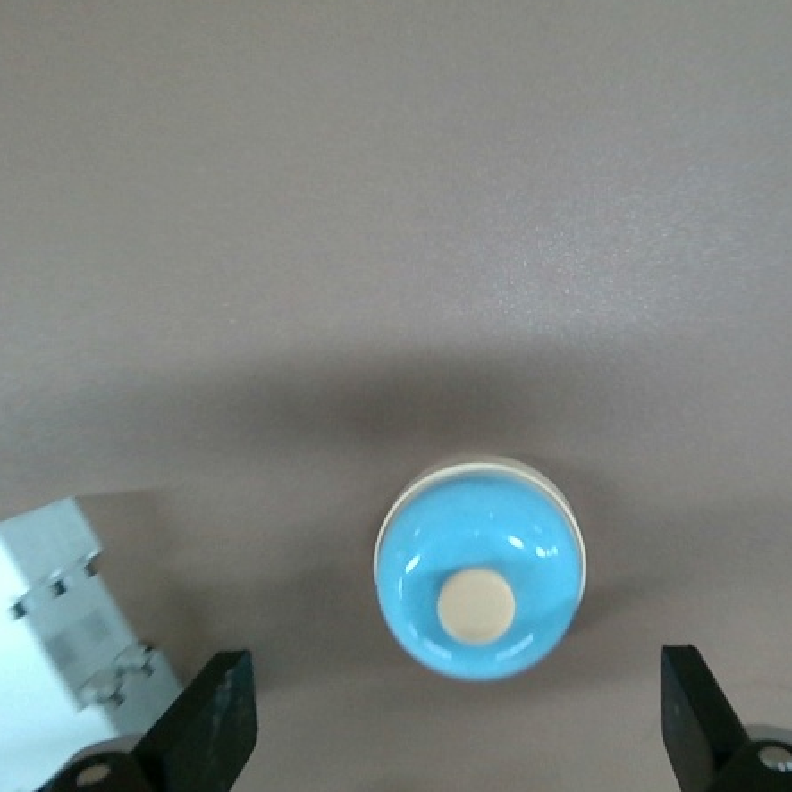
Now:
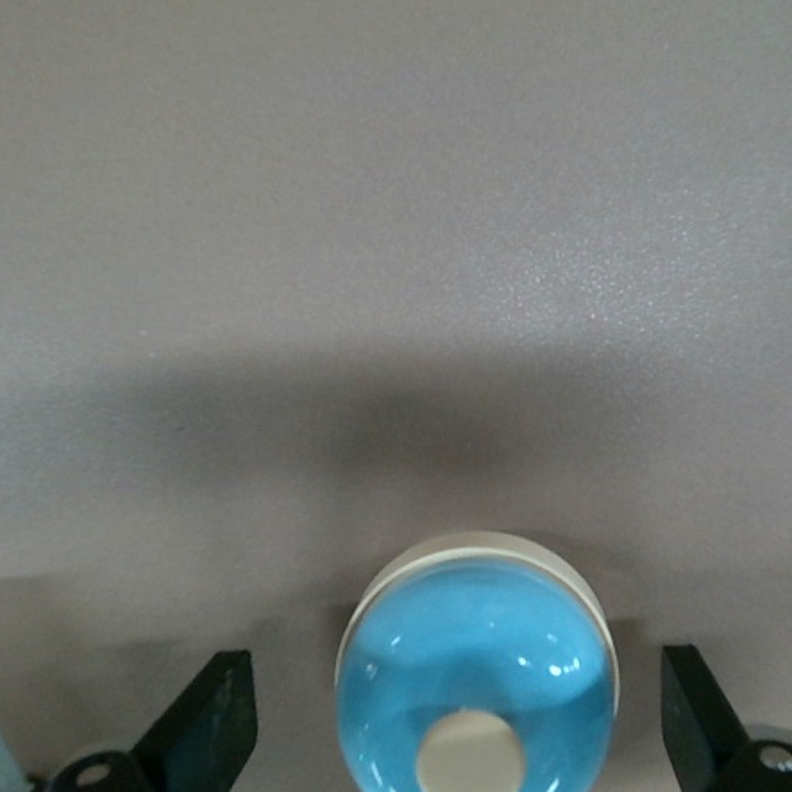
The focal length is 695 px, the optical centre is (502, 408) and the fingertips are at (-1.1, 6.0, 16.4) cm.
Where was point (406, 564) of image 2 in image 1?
[426, 477]
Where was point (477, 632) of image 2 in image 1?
[480, 522]
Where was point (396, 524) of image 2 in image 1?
[419, 450]
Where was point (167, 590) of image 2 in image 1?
[244, 500]
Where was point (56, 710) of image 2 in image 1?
[162, 590]
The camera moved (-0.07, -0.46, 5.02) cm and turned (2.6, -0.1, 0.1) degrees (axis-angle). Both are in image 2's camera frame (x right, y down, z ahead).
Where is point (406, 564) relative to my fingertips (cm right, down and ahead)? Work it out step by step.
In image 1: (426, 477)
Lens distortion: small
With the camera's turn undone = (426, 477) rotated by (-2.6, 0.1, -0.1) degrees = (427, 509)
Parallax in y = 509 - 564 = -55 px
Pixels from centre = 509 - 408 = 101 px
Depth = (focal length * move down - pixels from centre * move ahead) / parallax = (695 * (-0.46) - 101 * 5.02) / (-55) = (-319.7 - 507.02) / (-55) = -826.72 / (-55) = 15.0 cm
Right of the camera = (x - centre x) * depth / focal length = (406 - 502) * 15.0 / 695 = -2.1 cm
Down from the camera = (y - centre y) * depth / focal length = (564 - 408) * 15.0 / 695 = 3.4 cm
Offset = (right, down, depth) - fingertips = (-2.1, 3.4, 15.0) - (-1.1, 6.0, 16.4) = (-1.0, -2.6, -1.4) cm
Between the fingers? no
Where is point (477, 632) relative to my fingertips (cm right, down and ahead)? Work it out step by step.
In image 1: (480, 522)
Lens distortion: small
With the camera's turn undone = (480, 522) rotated by (-2.6, 0.1, -0.1) degrees = (481, 555)
Parallax in y = 555 - 632 = -77 px
Pixels from centre = 555 - 408 = 147 px
Depth = (focal length * move down - pixels from centre * move ahead) / parallax = (695 * (-0.46) - 147 * 5.02) / (-77) = (-319.7 - 737.94) / (-77) = -1057.64 / (-77) = 13.7 cm
Right of the camera = (x - centre x) * depth / focal length = (477 - 502) * 13.7 / 695 = -0.5 cm
Down from the camera = (y - centre y) * depth / focal length = (632 - 408) * 13.7 / 695 = 4.4 cm
Offset = (right, down, depth) - fingertips = (-0.5, 4.4, 13.7) - (-1.1, 6.0, 16.4) = (0.6, -1.6, -2.7) cm
Between the fingers? maybe
